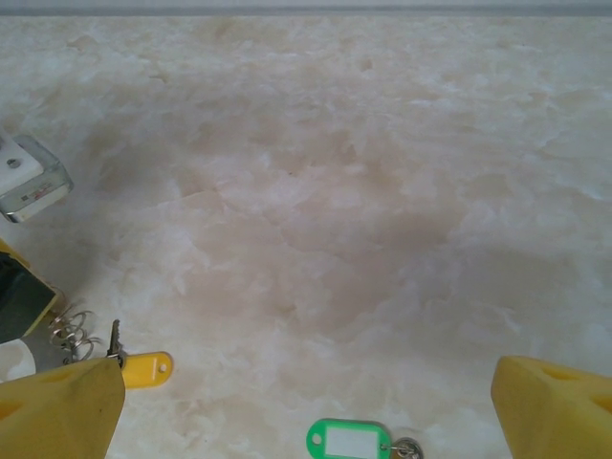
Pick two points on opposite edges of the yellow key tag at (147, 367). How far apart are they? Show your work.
Real size: about 2.2 cm
Edge pixels: (146, 354), (149, 386)
Size in the image = sqrt((149 - 146)^2 + (386 - 354)^2) = 32 px
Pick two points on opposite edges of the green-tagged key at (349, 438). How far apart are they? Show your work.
Real size: about 4.8 cm
Edge pixels: (307, 438), (389, 438)
Size in the image = 389 - 307 = 82 px
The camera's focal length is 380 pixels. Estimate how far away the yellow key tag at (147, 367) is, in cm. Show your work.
Depth = focal length * real size / size in the image = 380 * 2.2 / 32 = 26.1 cm
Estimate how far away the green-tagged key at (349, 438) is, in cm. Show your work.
Depth = focal length * real size / size in the image = 380 * 4.8 / 82 = 22.2 cm
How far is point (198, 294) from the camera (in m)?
0.280
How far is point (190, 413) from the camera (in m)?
0.240
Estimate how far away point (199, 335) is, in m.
0.264
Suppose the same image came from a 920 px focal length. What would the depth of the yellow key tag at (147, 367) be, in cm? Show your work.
Depth = focal length * real size / size in the image = 920 * 2.2 / 32 = 63.3 cm
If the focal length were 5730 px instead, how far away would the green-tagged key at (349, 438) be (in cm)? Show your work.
Depth = focal length * real size / size in the image = 5730 * 4.8 / 82 = 335.4 cm
